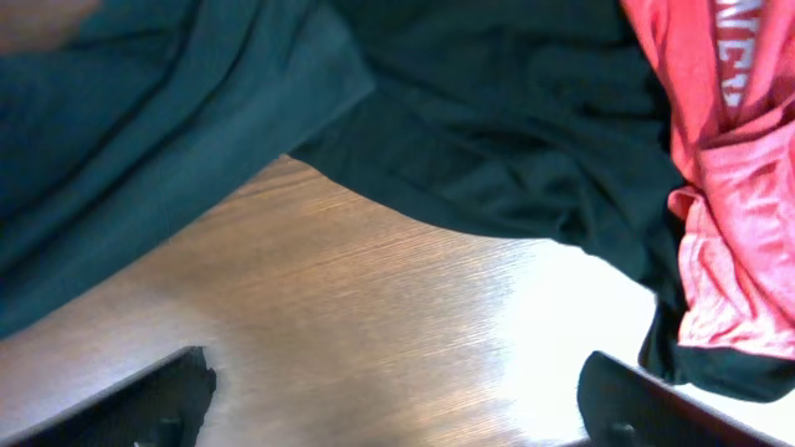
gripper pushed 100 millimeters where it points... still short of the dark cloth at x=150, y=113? yep
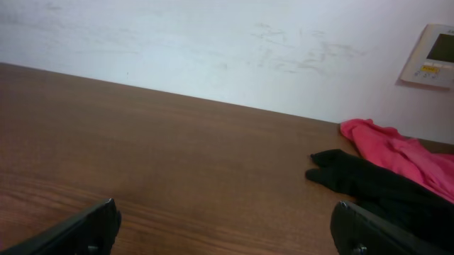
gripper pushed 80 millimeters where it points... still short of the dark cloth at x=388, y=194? yep
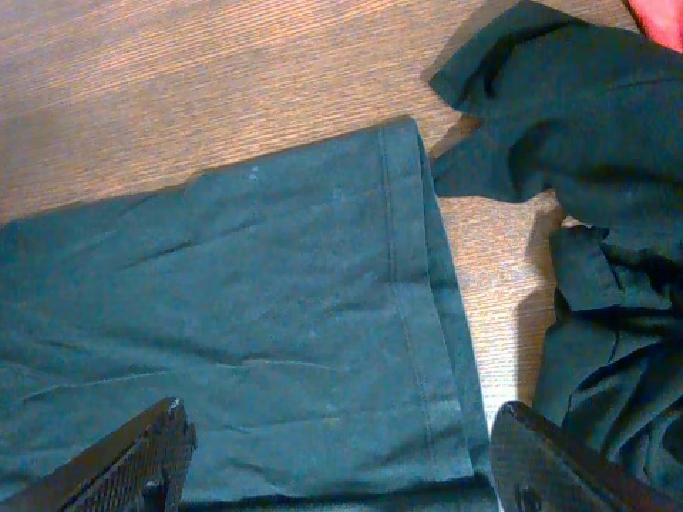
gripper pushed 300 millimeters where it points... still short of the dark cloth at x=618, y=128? nope
